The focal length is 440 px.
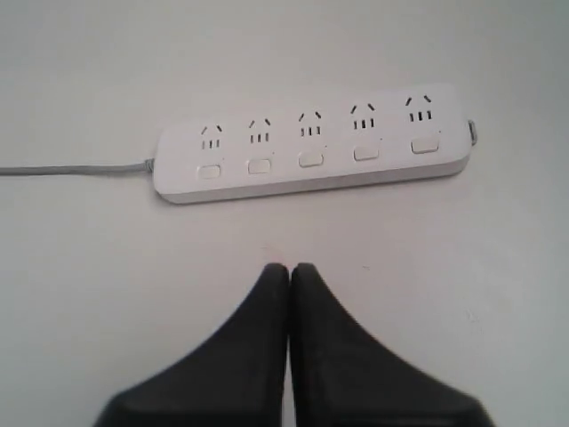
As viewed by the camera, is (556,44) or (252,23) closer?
(556,44)

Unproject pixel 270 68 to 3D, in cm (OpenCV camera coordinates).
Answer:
(-1.2, -11.5, 39.8)

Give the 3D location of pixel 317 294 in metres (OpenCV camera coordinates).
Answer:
(0.007, 0.022, 0.097)

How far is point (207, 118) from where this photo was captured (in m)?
0.359

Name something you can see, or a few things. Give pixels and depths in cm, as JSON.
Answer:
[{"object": "white power strip", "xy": [311, 151], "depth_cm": 32.4}]

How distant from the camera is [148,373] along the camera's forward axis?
31.5 centimetres

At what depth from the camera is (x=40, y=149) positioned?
16.66 inches

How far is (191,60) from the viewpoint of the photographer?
42.4 centimetres

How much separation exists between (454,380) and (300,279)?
0.214 meters

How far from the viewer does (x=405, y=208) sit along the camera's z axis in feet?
1.046

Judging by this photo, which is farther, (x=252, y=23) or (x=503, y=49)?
(x=252, y=23)

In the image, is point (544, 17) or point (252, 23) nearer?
point (544, 17)

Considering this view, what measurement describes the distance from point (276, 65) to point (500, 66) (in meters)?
0.185

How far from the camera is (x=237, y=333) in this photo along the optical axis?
0.080 meters

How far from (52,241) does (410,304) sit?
0.297 m

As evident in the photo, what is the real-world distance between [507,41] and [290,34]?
0.183 m

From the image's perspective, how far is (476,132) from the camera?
32.9 cm

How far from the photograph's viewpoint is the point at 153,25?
0.456m
